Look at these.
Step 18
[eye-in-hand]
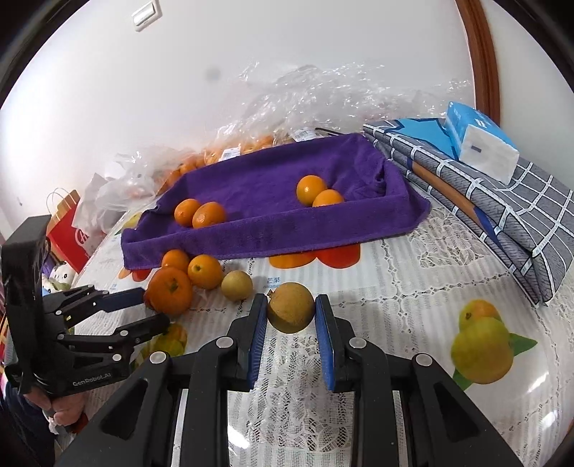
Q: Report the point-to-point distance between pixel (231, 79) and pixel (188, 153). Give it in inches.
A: approx. 8.3 inches
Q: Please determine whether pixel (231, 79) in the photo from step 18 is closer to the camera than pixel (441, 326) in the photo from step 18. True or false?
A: false
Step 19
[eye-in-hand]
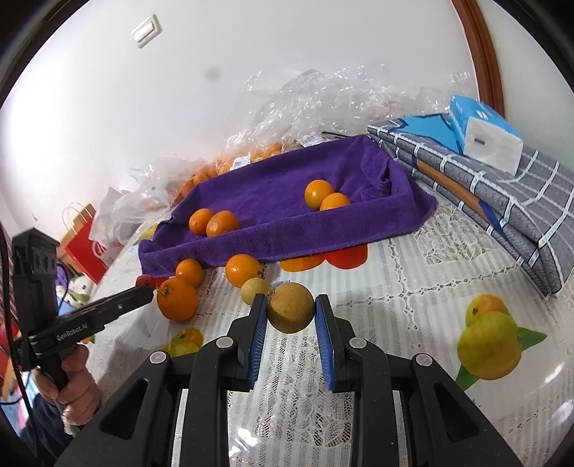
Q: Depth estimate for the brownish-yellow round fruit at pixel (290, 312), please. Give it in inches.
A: approx. 4.1 inches
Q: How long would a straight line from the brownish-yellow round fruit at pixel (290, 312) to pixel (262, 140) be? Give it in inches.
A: approx. 16.8 inches
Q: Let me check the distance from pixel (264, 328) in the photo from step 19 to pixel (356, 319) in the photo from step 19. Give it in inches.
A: approx. 2.8 inches
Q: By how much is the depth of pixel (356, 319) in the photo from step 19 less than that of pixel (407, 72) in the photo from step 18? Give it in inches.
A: 7.7 inches
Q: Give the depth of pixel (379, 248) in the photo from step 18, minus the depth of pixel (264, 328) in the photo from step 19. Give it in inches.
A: 3.0 inches
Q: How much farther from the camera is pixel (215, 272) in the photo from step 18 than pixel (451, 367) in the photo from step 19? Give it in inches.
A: 3.7 inches
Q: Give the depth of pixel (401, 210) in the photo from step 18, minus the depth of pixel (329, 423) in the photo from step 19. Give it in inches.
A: 3.0 inches
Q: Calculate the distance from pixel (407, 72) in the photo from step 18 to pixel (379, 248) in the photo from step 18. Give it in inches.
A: approx. 18.5 inches
